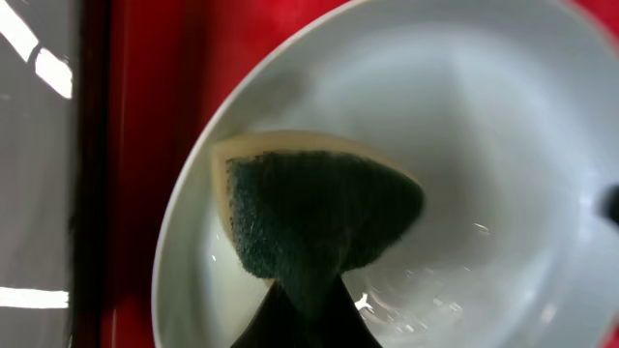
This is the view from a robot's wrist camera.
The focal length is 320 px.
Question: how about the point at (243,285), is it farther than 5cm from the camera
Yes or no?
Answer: Yes

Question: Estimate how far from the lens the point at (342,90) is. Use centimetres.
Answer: Around 10.0cm

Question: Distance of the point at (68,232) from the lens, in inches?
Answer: Around 3.6in

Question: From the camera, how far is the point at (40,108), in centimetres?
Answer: Around 8.2cm

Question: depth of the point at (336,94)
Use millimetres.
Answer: Around 99mm

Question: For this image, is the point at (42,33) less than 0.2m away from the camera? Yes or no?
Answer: Yes

